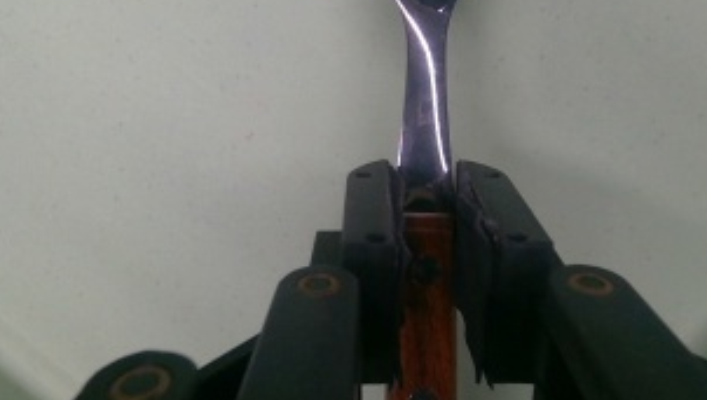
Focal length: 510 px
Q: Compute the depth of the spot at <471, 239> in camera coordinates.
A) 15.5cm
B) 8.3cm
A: B
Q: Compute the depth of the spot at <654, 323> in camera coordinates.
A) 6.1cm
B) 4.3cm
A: A
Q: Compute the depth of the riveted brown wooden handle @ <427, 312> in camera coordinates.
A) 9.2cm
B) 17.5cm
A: A
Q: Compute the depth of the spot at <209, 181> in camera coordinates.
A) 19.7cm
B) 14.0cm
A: B
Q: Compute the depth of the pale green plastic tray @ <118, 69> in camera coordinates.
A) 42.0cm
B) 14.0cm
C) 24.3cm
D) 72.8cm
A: B
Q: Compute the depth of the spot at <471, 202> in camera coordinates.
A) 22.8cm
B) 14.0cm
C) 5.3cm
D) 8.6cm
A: D
